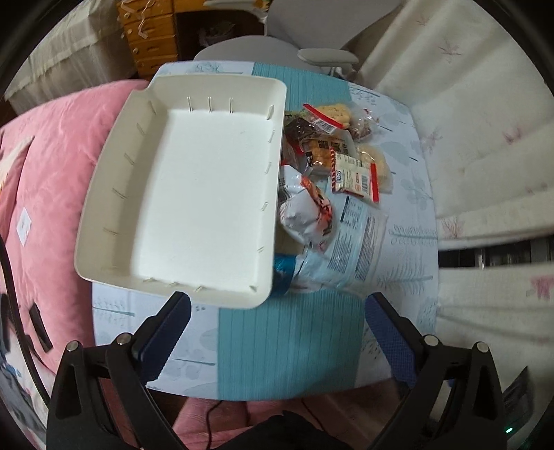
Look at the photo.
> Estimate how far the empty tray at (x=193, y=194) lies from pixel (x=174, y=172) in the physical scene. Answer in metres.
0.052 metres.
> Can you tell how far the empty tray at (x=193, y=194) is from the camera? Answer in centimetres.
30.4 centimetres.
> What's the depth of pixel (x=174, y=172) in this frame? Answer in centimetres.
30.4 centimetres.
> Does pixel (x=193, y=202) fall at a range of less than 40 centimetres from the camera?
Yes.
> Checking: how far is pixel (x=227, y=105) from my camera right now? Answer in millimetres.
316 millimetres.
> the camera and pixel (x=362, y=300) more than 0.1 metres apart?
Yes.
